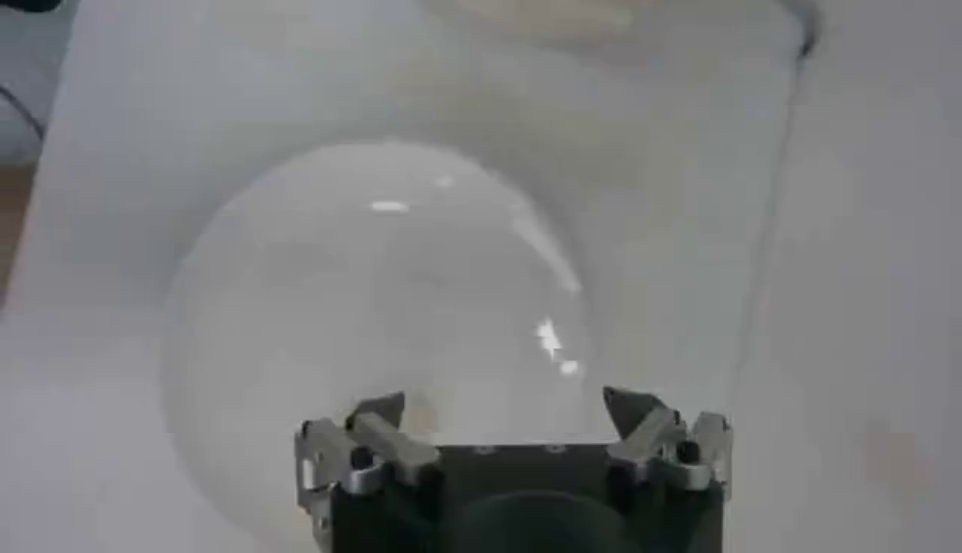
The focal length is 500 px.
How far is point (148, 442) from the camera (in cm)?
33.0
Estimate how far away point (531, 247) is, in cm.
38.8
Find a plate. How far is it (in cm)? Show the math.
Position in the image: (376, 302)
Endpoints: (168, 387), (571, 261)
Span in the image = √((571 - 168)² + (387 - 261)²) = 422 px
Physical span ≈ 29.7 cm
Distance from the camera = focal length × physical span / span in the image = 500 × 29.7 / 422 = 35.2 cm
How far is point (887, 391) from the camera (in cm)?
35.4
